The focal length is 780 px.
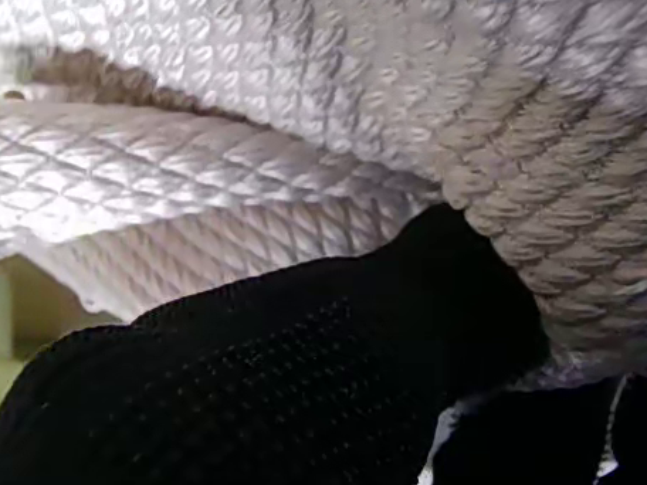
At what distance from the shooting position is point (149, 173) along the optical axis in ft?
0.369

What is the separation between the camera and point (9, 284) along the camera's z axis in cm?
27.5

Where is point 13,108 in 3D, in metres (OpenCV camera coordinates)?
(-0.043, -0.019, 0.115)

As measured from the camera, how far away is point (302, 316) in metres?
0.076

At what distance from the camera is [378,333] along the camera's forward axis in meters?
0.079

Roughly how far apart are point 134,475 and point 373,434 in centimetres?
2.2

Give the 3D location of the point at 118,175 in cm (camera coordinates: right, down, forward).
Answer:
(-2.8, -1.0, 11.4)

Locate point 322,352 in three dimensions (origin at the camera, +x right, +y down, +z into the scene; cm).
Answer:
(0.0, 1.0, 7.4)

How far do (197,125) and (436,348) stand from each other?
0.154 feet

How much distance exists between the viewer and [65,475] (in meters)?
0.063

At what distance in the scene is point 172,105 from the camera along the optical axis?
0.109 meters

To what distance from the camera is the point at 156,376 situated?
6.8cm

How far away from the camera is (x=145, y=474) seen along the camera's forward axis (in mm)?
63

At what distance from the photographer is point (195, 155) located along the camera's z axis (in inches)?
4.32
